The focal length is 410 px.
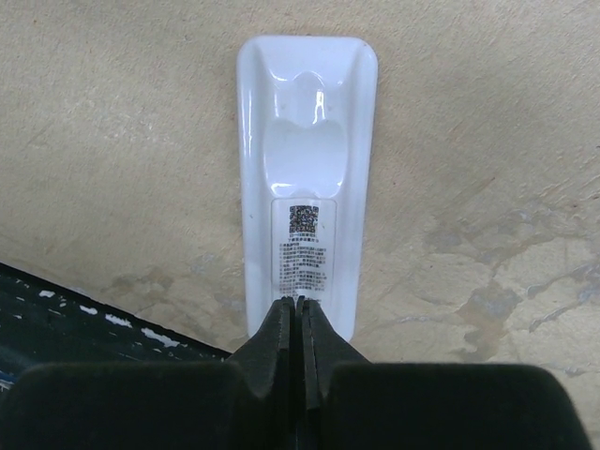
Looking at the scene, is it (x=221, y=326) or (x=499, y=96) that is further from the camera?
(x=221, y=326)

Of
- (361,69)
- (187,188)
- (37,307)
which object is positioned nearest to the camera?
(361,69)

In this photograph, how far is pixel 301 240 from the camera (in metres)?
0.158

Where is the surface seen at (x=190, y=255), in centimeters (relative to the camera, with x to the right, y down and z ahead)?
(-5.0, 1.4, 18.6)

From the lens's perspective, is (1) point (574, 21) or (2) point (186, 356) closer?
(1) point (574, 21)

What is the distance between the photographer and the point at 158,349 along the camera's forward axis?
0.675 feet

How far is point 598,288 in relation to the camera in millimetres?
192

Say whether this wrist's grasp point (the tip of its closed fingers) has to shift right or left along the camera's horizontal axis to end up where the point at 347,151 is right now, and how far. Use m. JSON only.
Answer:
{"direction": "right", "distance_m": 0.018}

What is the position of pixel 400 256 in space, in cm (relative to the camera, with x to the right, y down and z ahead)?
(4.6, 1.4, 18.5)

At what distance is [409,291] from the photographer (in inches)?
7.61

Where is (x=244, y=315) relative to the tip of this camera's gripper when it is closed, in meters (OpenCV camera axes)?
(-0.027, 0.016, 0.052)

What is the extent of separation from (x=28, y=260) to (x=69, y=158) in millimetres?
57

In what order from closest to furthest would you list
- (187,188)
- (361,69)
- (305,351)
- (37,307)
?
(305,351), (361,69), (187,188), (37,307)

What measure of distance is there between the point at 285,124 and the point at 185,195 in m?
0.058

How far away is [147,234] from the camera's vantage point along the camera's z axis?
0.182 meters

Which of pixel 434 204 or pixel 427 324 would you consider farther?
pixel 427 324

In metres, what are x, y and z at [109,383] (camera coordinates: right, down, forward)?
(-0.016, 0.013, 0.033)

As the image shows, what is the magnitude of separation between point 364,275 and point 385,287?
1.3 cm

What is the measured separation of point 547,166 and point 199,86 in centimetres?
14.5

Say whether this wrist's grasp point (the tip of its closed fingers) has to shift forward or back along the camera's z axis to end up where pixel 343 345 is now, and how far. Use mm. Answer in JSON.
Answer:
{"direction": "back", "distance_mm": 54}

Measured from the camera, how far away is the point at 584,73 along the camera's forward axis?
6.02 inches

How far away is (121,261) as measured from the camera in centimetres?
18.8

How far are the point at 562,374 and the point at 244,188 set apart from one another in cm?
19.6

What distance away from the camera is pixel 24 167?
17.0 centimetres

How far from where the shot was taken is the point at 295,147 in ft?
0.481

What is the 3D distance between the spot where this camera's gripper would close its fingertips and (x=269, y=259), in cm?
2.5
